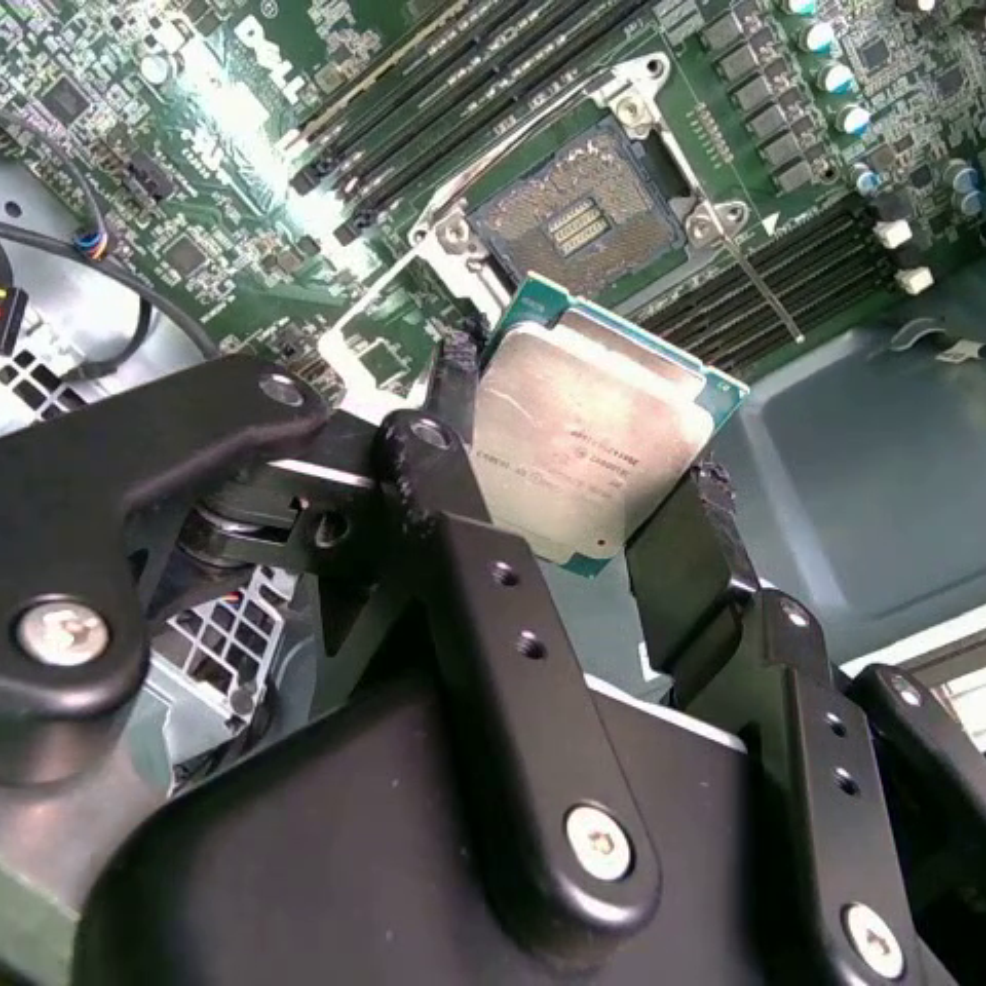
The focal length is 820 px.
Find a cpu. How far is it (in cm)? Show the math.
Position in the image: (594, 426)
Edges: (478, 380), (673, 486)
Apparent size = sqrt((673 - 478)**2 + (486 - 380)**2) = 222 px
Actual size ~ 4.2 cm
Depth = focal length * actual size / apparent size = 820 * 4.2 / 222 = 15.5 cm
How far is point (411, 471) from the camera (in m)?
0.103
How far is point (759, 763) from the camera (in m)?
0.092
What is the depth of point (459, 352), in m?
0.144
